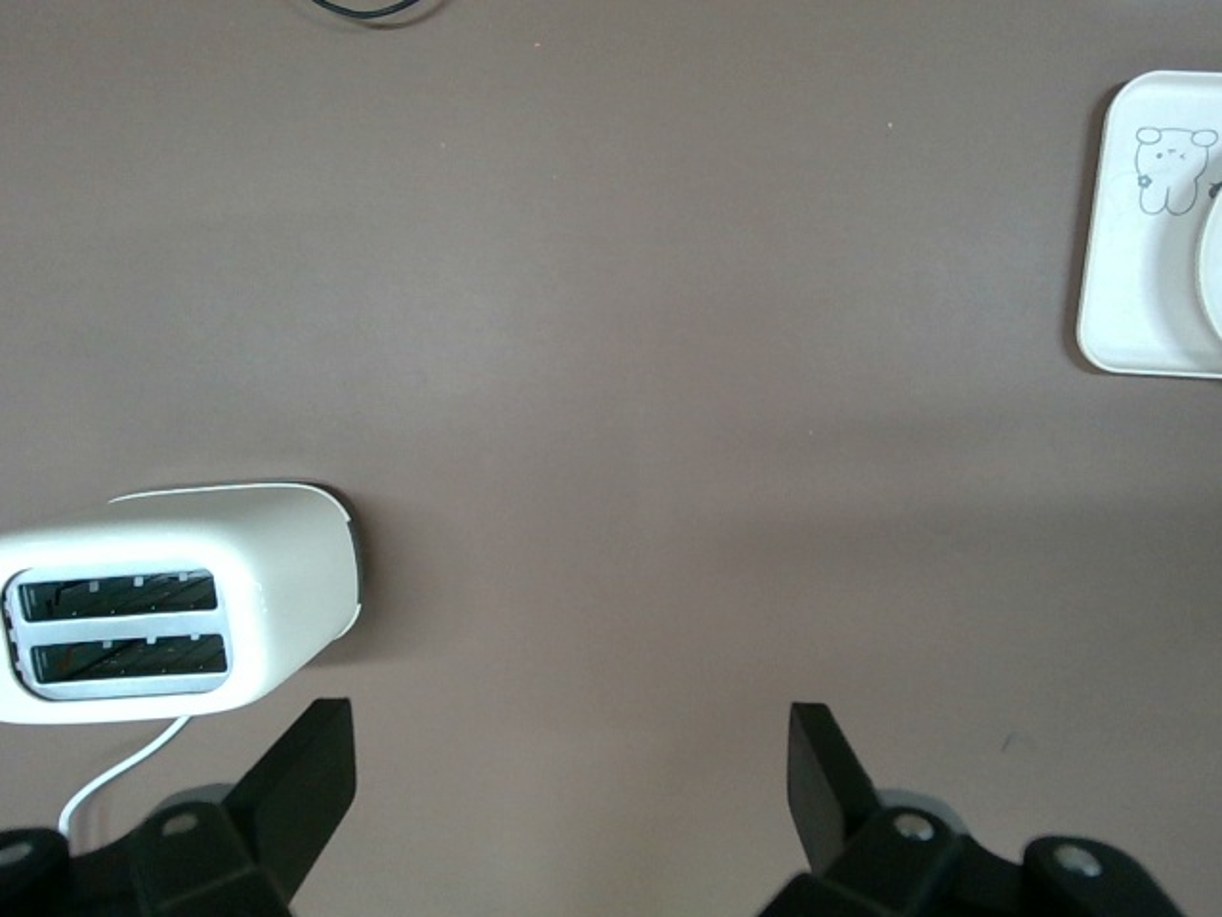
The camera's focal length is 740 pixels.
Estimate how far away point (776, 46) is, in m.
0.559
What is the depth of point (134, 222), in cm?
59.0
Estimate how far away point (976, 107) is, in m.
0.560
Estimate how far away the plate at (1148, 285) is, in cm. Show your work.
True size ~ 22.2 cm
Edge pixels: (1149, 73), (1149, 373)
Apparent size = 373 - 73 = 300 px
Distance from the camera = focal length * true size / apparent size = 740 * 22.2 / 300 = 54.8 cm
